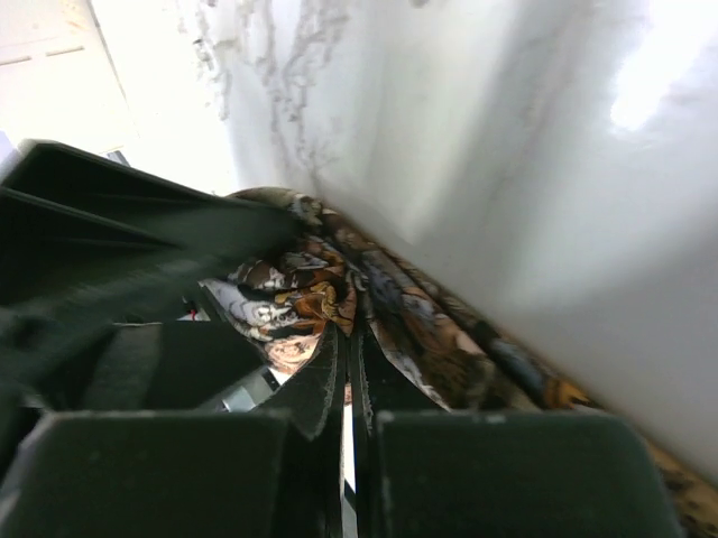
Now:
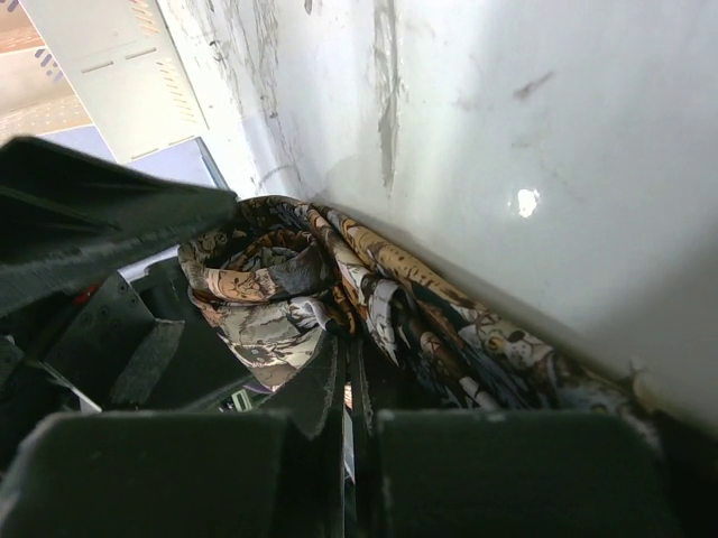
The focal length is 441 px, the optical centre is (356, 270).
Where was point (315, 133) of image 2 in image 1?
[373, 136]
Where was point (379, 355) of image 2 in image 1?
on the gripper
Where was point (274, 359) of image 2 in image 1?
hidden
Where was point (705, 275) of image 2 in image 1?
out of view
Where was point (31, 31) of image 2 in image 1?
out of view
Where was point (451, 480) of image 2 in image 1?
on the gripper
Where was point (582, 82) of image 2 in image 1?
out of view
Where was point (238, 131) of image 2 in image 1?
[205, 139]
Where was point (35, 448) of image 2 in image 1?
on the gripper
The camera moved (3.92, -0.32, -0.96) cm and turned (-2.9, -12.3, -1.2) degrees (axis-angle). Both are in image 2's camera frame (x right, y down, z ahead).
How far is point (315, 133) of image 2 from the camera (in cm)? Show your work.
Same point in image 1: (373, 136)
Lens distortion: small
Corrected for the turn = (373, 136) rotated by (2.9, 12.3, 1.2) degrees = (475, 108)
Shift in x = 475 - 315 = 160 px
Pixels from centre = 475 - 356 = 119 px
Depth = (focal length × move right - pixels from centre × move ahead) / shift = (441 × 3.92 - 119 × (-0.96)) / 160 = (1728.72 - (-114.24)) / 160 = 1842.96 / 160 = 11.5 cm
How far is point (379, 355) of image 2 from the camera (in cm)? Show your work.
Same point in image 1: it moves with the camera, so can't triangulate
Estimated depth ≈ 11.0 cm
